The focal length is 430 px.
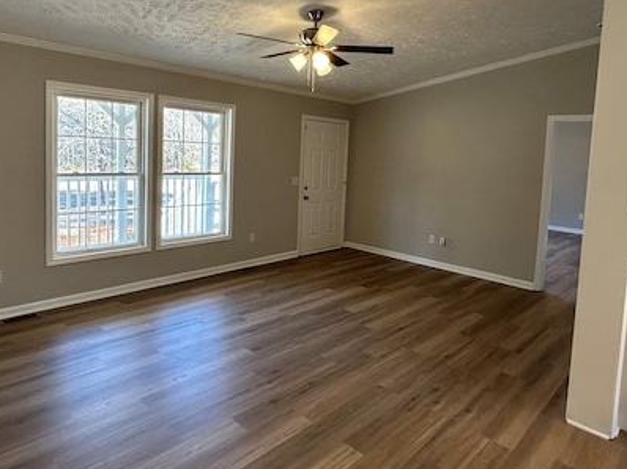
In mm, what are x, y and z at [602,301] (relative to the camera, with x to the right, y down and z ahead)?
(1597, 355, 2314)

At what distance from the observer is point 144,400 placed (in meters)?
2.75

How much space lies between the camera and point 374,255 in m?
6.58

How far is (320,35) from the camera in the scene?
297cm

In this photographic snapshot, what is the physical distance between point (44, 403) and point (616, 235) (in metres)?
3.37

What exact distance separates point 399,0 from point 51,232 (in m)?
3.66

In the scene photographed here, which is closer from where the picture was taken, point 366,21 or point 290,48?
point 366,21

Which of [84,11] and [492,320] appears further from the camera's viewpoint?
[492,320]

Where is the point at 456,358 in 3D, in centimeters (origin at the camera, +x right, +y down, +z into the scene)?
(111, 92, 333)

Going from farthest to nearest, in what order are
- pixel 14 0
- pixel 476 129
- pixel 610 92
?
pixel 476 129
pixel 14 0
pixel 610 92

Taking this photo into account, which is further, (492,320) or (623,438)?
(492,320)

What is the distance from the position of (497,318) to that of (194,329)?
2787 mm

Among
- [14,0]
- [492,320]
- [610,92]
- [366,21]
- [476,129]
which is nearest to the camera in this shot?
[610,92]

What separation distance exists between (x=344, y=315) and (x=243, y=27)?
9.02 feet

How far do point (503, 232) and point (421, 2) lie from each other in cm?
311

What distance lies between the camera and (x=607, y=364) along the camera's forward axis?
2351 millimetres

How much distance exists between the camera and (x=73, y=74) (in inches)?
153

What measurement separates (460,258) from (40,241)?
473cm

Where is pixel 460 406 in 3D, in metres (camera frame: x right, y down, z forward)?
(0.92, 1.04, 2.72)

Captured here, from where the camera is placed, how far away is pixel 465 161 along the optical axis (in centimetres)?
542

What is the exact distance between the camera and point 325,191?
6581 mm

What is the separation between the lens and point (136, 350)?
3.38 meters

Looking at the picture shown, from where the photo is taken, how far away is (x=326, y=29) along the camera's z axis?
9.62 ft
